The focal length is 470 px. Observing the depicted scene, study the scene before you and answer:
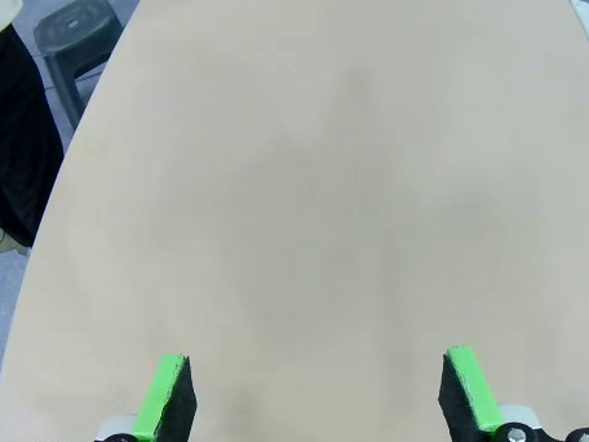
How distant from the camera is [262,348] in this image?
1.116ft

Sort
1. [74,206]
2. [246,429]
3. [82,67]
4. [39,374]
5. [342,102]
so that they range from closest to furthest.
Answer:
[246,429] → [39,374] → [74,206] → [342,102] → [82,67]

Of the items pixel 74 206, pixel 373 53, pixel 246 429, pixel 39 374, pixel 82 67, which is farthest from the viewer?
pixel 82 67

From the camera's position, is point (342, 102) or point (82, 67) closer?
point (342, 102)

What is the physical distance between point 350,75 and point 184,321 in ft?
0.963

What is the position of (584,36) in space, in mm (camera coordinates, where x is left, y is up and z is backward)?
(-382, 250, -507)

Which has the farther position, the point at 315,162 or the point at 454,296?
the point at 315,162

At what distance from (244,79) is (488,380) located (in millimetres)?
366

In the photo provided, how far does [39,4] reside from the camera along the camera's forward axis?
6.985 feet

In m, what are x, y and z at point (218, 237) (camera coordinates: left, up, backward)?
(0.063, -0.013, -0.386)

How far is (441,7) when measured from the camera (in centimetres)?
52.7

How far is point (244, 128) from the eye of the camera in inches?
17.31

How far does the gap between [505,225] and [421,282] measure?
97 millimetres

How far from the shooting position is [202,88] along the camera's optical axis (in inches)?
18.47

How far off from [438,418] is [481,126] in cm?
28.0

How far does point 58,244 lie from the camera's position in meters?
0.391

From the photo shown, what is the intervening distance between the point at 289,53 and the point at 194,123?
0.436 ft

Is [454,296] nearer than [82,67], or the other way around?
[454,296]

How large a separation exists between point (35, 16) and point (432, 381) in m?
2.608

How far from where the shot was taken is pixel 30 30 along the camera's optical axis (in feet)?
6.621

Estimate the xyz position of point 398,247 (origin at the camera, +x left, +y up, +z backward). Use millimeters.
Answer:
(-85, -21, -375)

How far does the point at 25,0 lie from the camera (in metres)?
2.170

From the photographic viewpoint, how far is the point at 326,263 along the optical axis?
0.371 meters
